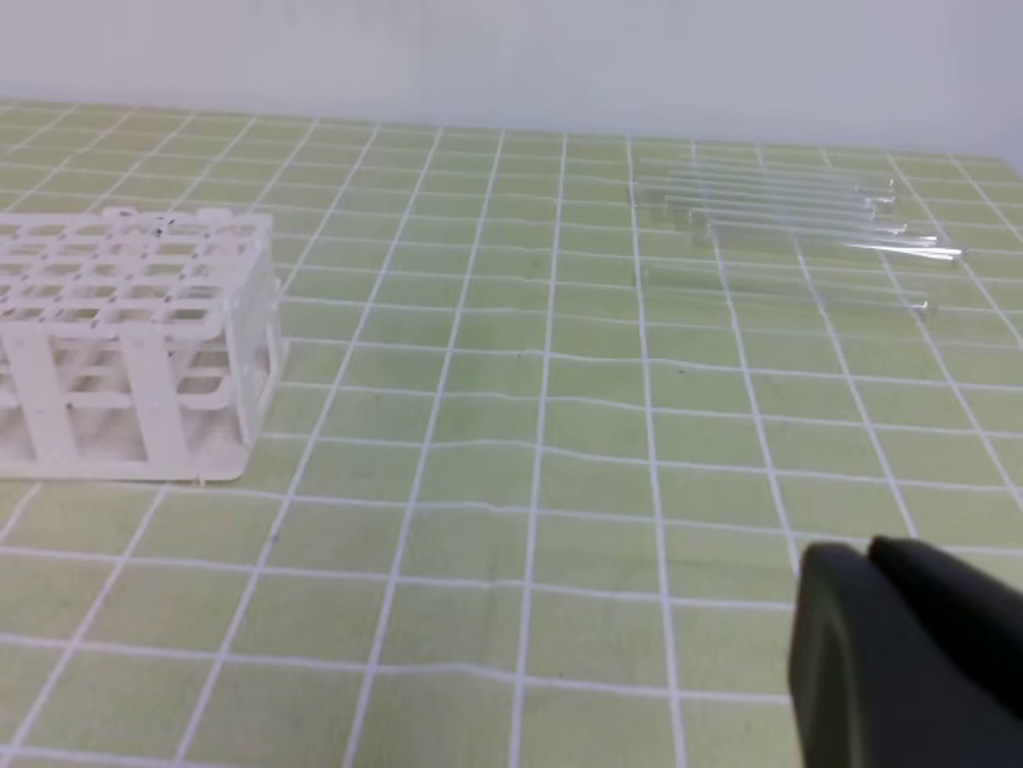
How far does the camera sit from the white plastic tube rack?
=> 341 mm
